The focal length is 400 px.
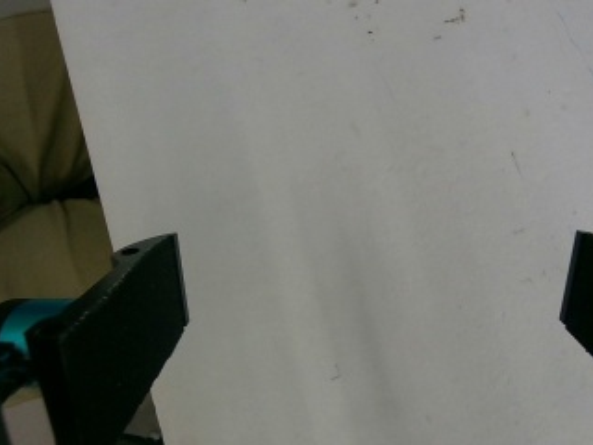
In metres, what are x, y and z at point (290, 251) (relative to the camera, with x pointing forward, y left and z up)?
(0.233, 0.003, -0.016)

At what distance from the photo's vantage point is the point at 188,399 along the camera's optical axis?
228 millimetres

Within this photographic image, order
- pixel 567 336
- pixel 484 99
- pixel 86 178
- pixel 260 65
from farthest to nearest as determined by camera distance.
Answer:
1. pixel 86 178
2. pixel 260 65
3. pixel 484 99
4. pixel 567 336

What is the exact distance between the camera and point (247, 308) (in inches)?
9.11

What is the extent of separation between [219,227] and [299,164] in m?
0.06

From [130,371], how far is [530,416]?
0.21m

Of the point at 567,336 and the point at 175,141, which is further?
the point at 175,141

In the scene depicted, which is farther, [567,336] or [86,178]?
[86,178]

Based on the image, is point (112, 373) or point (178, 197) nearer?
point (112, 373)

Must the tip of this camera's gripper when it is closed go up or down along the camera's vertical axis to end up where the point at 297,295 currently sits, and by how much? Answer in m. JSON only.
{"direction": "down", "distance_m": 0.035}

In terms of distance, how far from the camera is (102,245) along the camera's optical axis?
1.245 feet

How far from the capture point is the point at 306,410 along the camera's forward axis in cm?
21.9

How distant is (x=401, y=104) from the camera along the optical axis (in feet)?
0.78

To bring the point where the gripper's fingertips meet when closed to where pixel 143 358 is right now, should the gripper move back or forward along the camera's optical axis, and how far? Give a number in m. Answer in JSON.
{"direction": "back", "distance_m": 0.028}

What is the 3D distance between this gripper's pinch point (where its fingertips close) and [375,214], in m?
0.12

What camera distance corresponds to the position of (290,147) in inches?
9.52

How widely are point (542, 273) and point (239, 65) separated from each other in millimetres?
216

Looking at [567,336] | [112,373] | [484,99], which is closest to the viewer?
[112,373]

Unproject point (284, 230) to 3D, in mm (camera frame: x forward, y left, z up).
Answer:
(235, 6, -5)

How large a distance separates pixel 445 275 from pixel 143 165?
18.9 cm

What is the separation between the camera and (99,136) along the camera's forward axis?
0.26m

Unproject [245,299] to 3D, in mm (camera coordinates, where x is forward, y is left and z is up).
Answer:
(232, 28, -44)

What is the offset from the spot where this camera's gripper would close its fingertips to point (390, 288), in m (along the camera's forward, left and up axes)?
(0.111, -0.035, -0.031)

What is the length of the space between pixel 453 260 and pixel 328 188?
0.08 meters

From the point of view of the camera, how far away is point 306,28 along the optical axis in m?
0.25

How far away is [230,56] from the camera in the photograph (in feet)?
0.84

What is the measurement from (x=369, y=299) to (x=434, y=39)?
0.16 meters
